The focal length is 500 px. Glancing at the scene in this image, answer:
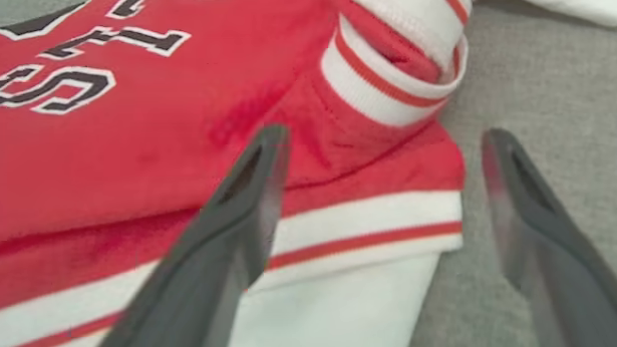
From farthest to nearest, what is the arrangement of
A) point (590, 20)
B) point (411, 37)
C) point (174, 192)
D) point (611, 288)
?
1. point (590, 20)
2. point (174, 192)
3. point (411, 37)
4. point (611, 288)

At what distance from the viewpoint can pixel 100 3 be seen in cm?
22.4

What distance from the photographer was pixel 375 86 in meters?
0.13

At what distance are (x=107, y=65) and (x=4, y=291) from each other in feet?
0.26

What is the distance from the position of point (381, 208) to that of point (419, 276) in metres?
0.02

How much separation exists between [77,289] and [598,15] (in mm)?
192

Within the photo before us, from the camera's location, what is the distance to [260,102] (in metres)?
0.16

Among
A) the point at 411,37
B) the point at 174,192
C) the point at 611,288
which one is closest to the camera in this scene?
the point at 611,288

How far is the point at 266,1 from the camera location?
0.19 m

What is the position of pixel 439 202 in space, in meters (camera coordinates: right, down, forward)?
(0.037, 0.008, 0.138)

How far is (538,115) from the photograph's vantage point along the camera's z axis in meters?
0.16

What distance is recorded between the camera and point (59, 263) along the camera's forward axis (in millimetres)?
147

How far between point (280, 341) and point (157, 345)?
70 mm

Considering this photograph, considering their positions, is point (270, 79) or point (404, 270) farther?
point (270, 79)

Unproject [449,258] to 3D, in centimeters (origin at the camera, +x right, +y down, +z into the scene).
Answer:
(4.0, 2.4, 13.9)

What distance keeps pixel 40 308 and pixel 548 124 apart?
156 millimetres

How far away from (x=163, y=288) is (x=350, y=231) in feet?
0.23

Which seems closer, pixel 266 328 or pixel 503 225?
pixel 503 225

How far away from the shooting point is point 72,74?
0.594ft

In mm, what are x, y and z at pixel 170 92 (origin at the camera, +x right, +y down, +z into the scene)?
(-44, -26, 164)

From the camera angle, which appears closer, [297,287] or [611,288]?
[611,288]

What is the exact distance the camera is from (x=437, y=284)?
0.14 meters

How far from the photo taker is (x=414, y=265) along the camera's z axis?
13.5cm
